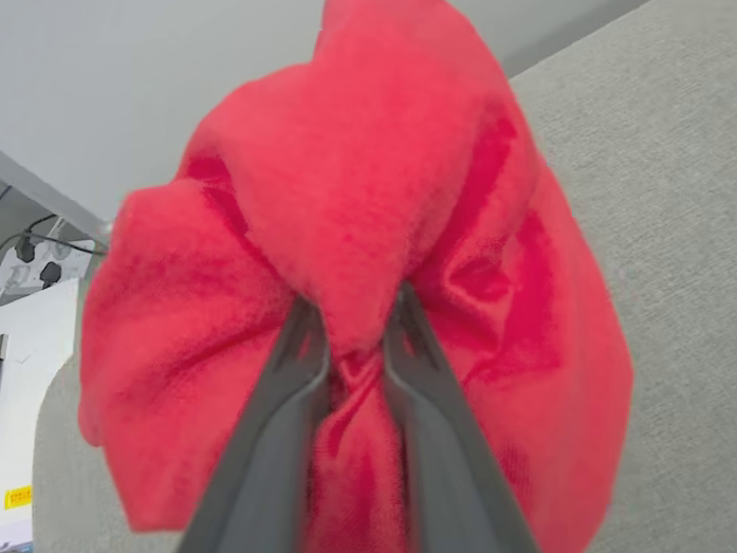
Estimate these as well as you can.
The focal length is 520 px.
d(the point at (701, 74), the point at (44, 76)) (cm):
51
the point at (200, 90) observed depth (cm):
50
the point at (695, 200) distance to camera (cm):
29
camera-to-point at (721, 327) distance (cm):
26
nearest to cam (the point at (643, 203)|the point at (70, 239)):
point at (643, 203)
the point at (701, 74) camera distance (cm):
33
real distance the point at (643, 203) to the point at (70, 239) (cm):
98
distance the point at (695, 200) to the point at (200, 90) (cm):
43
